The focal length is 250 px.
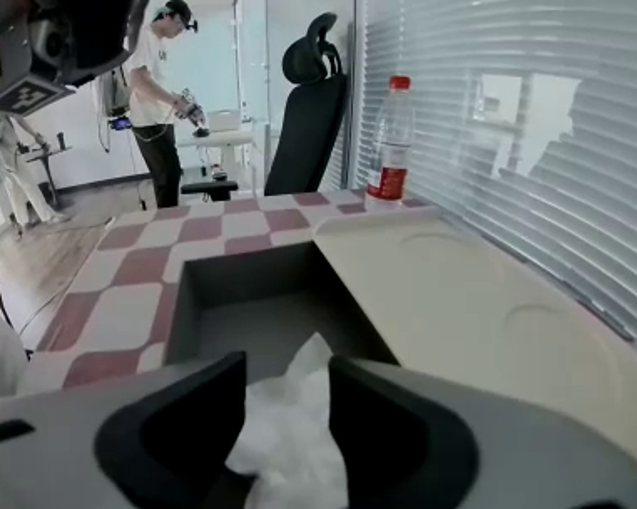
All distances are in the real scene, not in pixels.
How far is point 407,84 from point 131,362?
0.475m

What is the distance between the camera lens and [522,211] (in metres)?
0.353

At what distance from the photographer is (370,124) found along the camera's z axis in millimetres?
658

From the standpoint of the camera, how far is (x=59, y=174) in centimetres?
258.9

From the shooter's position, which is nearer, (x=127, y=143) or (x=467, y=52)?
(x=467, y=52)

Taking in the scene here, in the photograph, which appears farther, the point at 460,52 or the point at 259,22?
the point at 259,22

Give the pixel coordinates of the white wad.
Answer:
(288, 471)

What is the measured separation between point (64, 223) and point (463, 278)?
3428mm

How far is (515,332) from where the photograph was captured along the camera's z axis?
13.0 centimetres

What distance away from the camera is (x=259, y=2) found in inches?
50.19

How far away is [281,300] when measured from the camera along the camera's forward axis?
236mm

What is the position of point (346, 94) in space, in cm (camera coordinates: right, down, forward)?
(7.4, -37.6, 53.1)

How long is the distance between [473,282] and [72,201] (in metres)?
4.212

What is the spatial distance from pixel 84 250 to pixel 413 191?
2.408 meters

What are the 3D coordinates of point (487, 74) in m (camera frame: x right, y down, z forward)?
(0.297, -0.297, 0.332)

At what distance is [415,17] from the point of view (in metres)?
0.407

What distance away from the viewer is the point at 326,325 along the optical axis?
0.216 metres

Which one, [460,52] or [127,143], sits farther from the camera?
[127,143]
